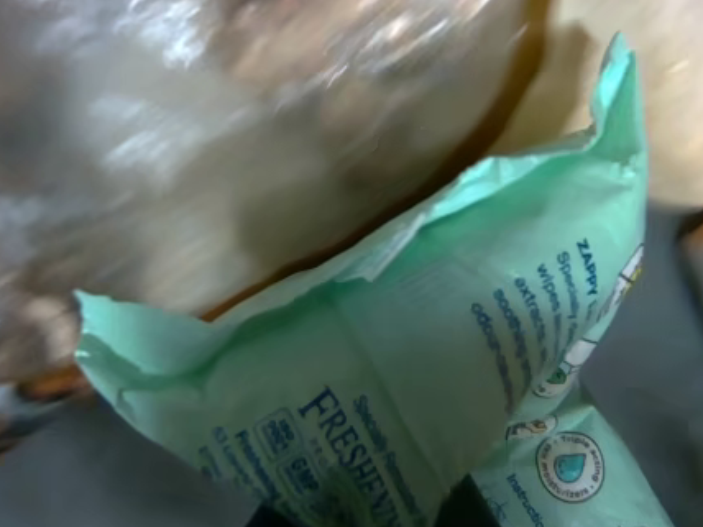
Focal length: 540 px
the spot at pixel (x=674, y=340) observed depth:
0.100 metres
the spot at pixel (x=690, y=362) observed depth:
0.101 metres
the spot at pixel (x=666, y=132) observed depth:
0.091 metres
the spot at pixel (x=643, y=345) observed depth:
0.098 metres
